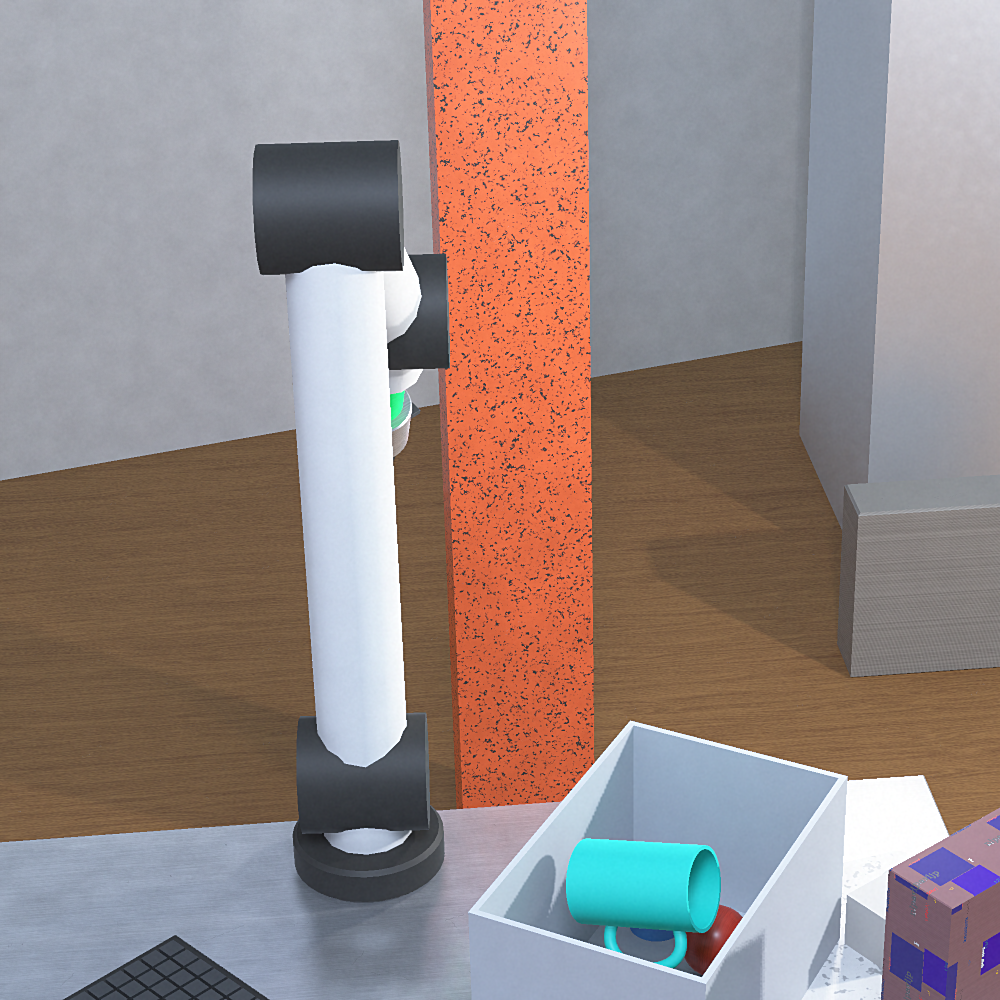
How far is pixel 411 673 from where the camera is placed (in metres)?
3.98

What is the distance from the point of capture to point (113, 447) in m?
4.68

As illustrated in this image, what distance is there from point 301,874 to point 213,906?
3.31 inches

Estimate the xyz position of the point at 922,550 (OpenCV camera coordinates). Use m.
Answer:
(0.662, 0.079, 3.828)

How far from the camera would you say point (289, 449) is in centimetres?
471.3

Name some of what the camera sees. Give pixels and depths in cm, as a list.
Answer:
- mug [644, 889]: 193.9 cm

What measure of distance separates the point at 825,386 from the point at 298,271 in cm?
258.9

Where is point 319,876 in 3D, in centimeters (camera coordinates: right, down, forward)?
(-16.2, 33.7, 218.7)

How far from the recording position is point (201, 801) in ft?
12.05

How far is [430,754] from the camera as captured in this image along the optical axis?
12.365 ft

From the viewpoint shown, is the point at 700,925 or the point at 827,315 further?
the point at 827,315

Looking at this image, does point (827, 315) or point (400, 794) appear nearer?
point (400, 794)

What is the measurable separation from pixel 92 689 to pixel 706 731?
99.7cm

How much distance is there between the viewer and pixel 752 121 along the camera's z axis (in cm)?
483.2

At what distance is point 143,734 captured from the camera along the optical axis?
384.0 cm

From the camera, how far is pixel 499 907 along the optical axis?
6.345 feet

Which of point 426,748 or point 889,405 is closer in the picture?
point 426,748

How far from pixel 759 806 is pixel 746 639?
6.430 ft
